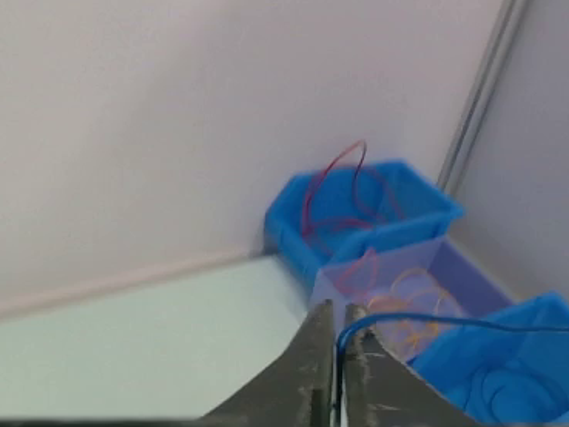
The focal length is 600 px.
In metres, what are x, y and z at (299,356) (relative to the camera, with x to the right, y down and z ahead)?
(0.003, 0.026, 0.108)

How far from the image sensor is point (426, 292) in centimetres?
85.4

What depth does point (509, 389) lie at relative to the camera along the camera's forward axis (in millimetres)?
730

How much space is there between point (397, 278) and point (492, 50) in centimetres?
38.2

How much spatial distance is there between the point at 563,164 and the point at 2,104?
722mm

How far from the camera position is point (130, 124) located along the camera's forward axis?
67.8 centimetres

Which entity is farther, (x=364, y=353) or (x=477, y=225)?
(x=477, y=225)

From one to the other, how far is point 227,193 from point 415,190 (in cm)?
29.8

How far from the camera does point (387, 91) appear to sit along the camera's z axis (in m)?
0.85

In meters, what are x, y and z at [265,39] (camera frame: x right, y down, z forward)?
(-0.019, -0.198, 0.704)

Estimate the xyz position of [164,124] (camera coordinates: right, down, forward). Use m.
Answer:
(-0.133, -0.099, 0.699)

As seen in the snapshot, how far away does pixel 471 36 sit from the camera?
877 millimetres

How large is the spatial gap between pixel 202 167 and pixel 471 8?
1.440ft

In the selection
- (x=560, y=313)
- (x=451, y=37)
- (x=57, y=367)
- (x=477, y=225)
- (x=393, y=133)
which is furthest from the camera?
(x=477, y=225)

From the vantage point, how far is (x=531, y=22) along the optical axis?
0.87 m

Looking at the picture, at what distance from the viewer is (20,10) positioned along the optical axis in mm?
561

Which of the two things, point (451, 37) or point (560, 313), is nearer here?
point (560, 313)

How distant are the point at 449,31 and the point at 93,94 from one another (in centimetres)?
49.6

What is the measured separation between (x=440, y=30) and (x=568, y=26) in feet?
0.59

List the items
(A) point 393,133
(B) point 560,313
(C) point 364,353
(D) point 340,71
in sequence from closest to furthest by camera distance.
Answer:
(C) point 364,353 < (B) point 560,313 < (D) point 340,71 < (A) point 393,133

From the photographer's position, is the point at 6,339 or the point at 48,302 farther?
the point at 48,302

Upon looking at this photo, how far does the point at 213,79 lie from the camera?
2.288ft

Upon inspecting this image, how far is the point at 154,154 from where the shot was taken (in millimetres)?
716
